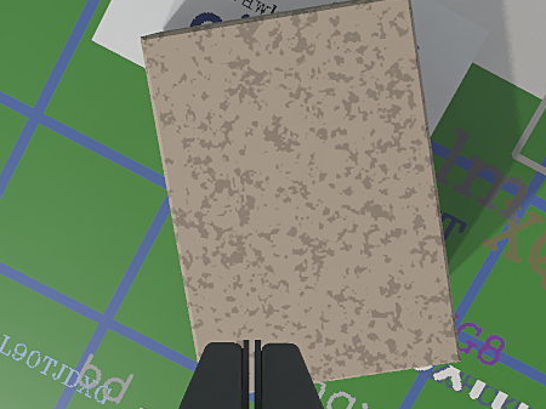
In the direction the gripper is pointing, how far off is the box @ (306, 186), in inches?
The box @ (306, 186) is 2.5 in ahead.
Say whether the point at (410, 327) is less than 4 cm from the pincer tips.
no
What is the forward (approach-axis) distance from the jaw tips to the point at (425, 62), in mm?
Estimated 103 mm.
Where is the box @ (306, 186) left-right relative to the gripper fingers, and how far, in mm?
Close to 12 mm right.
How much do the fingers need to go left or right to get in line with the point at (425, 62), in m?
Close to 0.045 m right.
